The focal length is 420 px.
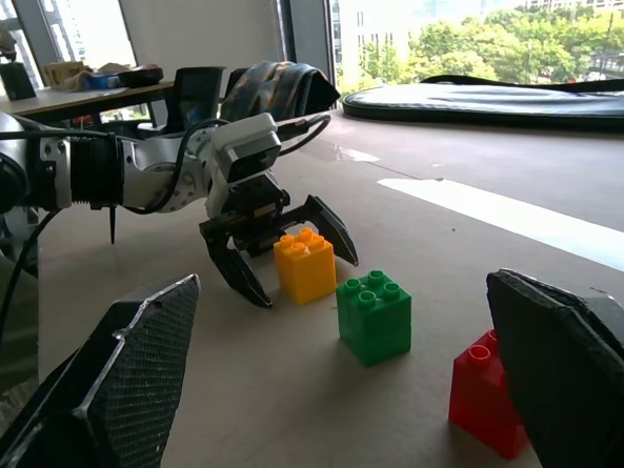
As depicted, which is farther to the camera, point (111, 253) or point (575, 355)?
point (111, 253)

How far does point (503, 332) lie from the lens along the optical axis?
0.093 meters

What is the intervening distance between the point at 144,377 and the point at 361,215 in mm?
346

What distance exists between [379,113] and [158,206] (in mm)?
492

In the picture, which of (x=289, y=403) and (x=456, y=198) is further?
(x=456, y=198)

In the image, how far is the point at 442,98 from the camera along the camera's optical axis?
0.732 metres

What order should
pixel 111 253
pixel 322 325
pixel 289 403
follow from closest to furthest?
pixel 289 403, pixel 322 325, pixel 111 253

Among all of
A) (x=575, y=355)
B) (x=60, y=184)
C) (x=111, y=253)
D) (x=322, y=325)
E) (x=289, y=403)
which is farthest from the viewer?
(x=111, y=253)

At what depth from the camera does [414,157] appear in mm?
540

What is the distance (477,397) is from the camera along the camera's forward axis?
179 millimetres

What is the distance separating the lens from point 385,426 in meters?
0.194

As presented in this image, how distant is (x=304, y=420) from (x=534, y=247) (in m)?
0.221

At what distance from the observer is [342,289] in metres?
0.240

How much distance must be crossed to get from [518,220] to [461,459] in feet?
0.791

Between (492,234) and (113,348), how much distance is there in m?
0.330

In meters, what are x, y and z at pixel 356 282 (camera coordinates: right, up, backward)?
(0.025, -0.028, -0.241)

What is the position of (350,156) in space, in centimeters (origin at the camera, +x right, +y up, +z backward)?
(5.3, 10.7, -57.7)

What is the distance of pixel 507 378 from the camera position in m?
0.091

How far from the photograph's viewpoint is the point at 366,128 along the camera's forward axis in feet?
2.316

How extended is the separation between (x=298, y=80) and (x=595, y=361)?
3.128 ft

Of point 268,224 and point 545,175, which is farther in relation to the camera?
point 545,175

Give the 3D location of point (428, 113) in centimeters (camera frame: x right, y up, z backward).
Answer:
(19.5, 20.2, -70.1)

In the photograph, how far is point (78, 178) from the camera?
33.7cm
